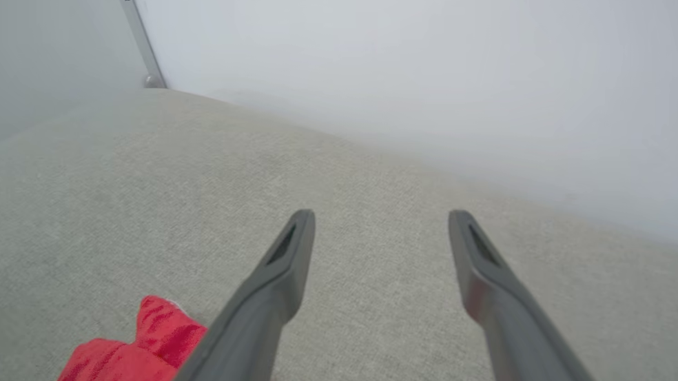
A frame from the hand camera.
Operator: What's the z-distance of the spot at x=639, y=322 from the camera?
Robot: 25.5 centimeters
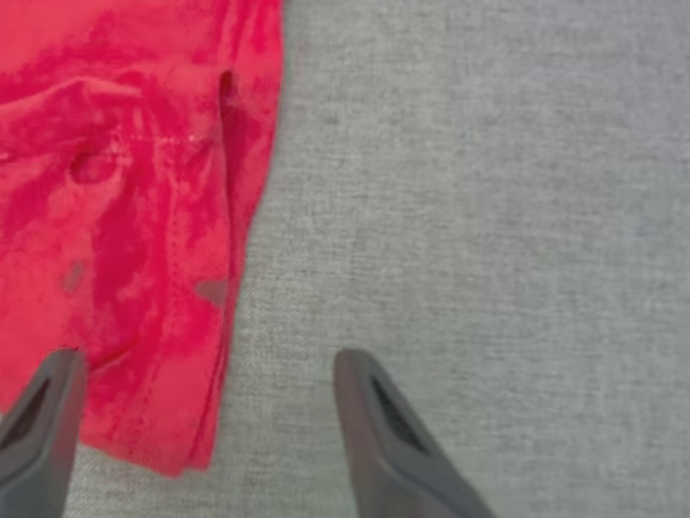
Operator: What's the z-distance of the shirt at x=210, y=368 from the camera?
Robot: 14.3 centimeters
